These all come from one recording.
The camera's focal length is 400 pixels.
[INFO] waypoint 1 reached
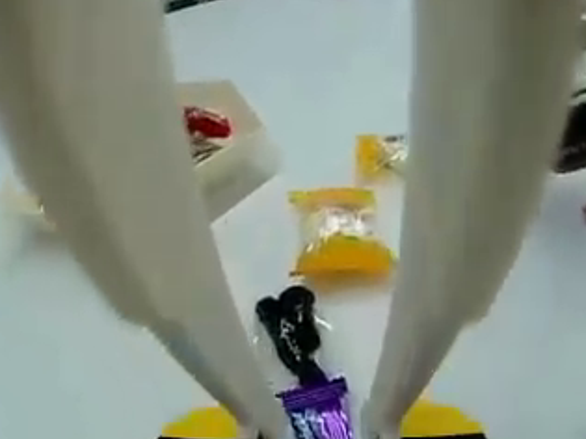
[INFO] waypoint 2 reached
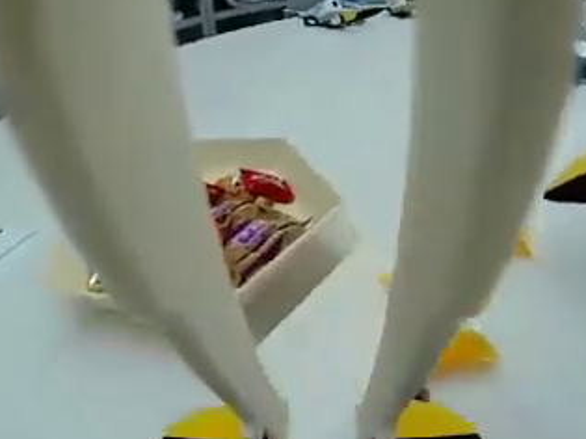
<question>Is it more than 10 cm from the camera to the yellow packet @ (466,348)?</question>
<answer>yes</answer>
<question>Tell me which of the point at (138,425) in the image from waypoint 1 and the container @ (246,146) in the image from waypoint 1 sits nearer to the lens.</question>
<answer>point at (138,425) in the image from waypoint 1</answer>
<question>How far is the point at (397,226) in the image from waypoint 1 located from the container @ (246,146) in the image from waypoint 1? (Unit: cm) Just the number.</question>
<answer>11.0</answer>
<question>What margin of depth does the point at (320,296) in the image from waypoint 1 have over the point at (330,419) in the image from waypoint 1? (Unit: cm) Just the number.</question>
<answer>5.4</answer>
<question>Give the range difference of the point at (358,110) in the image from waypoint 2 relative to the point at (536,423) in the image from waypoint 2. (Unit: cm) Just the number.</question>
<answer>32.2</answer>
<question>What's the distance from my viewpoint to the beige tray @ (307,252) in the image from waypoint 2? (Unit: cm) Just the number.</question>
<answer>23.8</answer>
